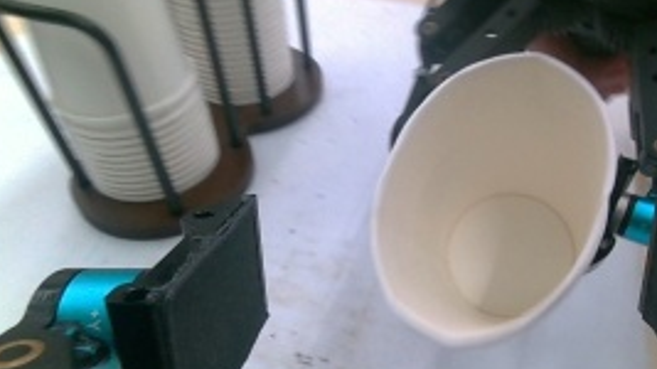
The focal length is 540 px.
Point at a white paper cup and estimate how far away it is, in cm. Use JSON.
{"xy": [495, 188], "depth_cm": 17.3}
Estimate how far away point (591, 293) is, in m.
0.288
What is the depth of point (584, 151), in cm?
15.1
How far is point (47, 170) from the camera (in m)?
0.338
